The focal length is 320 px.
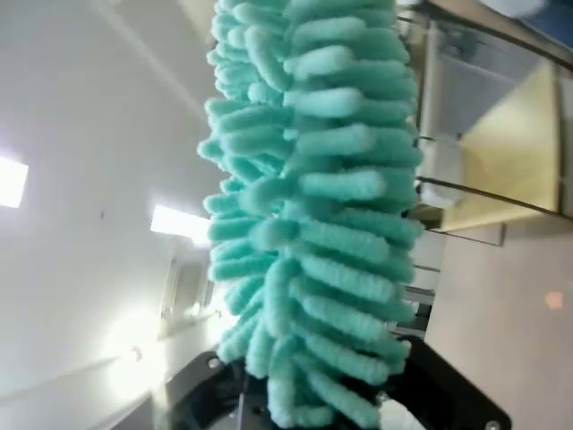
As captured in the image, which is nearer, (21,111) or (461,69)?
(21,111)

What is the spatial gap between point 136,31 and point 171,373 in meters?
3.03

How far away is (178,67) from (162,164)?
0.75m

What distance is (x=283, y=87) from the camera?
0.323 feet

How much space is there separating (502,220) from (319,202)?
40.0cm

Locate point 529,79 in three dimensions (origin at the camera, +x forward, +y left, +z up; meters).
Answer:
(0.313, -0.326, 0.192)

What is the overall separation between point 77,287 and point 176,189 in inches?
48.25

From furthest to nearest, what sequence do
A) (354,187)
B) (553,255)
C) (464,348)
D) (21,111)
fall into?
1. (21,111)
2. (464,348)
3. (553,255)
4. (354,187)

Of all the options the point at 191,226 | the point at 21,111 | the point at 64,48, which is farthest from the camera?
the point at 191,226

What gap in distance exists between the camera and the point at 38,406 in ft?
4.02

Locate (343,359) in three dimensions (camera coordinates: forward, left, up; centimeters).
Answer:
(8.7, -1.6, -4.0)

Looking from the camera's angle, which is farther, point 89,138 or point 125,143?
point 125,143

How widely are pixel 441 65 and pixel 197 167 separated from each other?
7.497 ft

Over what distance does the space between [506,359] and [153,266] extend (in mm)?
2456

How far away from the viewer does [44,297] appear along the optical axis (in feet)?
4.40

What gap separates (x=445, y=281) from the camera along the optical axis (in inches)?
37.20

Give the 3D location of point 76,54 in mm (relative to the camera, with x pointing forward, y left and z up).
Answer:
(1238, 1083, 861)

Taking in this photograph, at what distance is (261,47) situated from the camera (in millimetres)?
96

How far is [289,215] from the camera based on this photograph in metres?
0.10

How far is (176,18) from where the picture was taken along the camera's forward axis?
1863mm

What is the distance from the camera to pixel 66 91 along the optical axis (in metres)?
1.27

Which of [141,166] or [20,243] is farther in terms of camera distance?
[141,166]

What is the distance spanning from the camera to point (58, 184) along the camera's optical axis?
1.37 m
